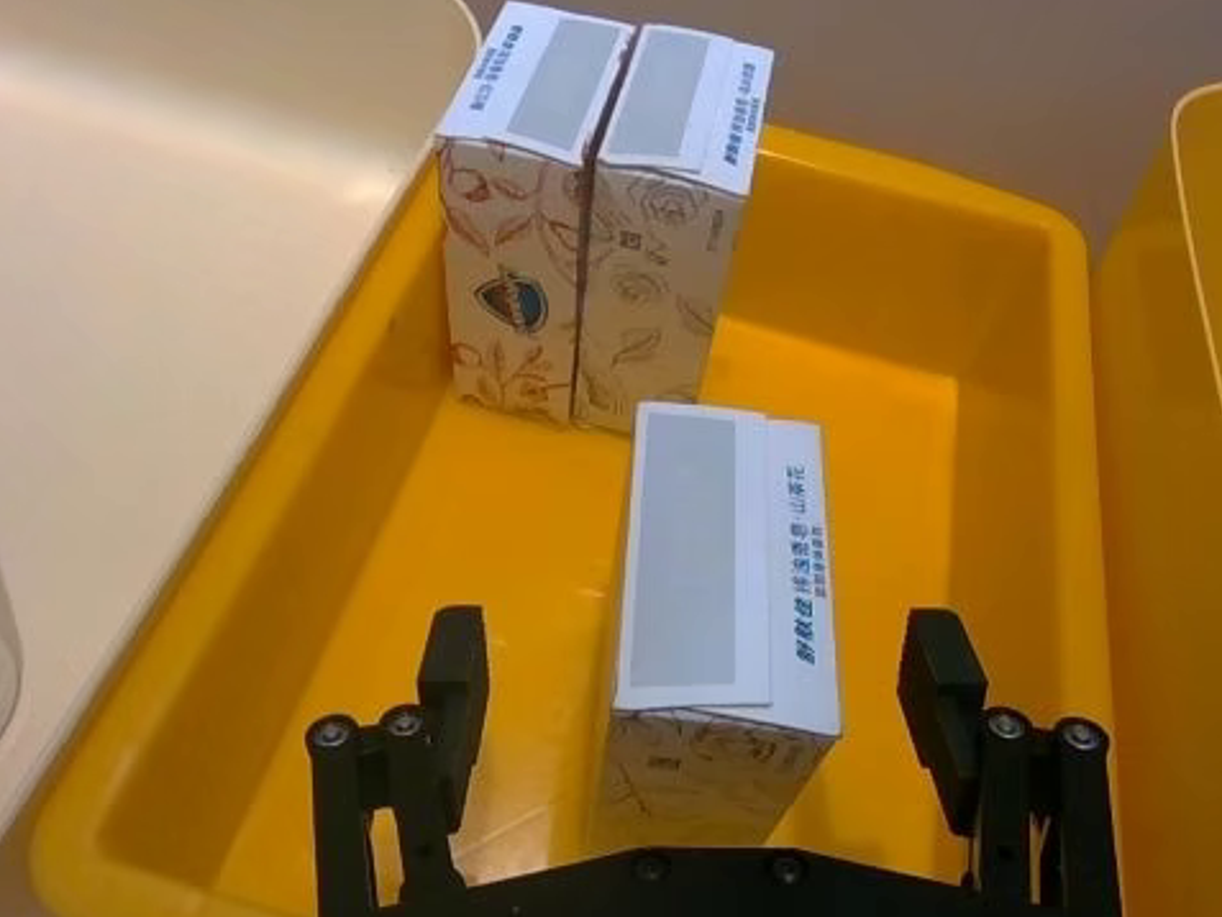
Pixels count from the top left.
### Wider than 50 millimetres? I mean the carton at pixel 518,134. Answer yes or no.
no

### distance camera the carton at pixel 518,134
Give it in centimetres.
approximately 22.9 centimetres

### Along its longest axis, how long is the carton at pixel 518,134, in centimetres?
approximately 10.9 centimetres

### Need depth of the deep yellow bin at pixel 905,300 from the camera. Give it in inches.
approximately 12.5 inches

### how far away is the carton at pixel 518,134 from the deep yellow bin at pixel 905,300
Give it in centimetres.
approximately 14.4 centimetres

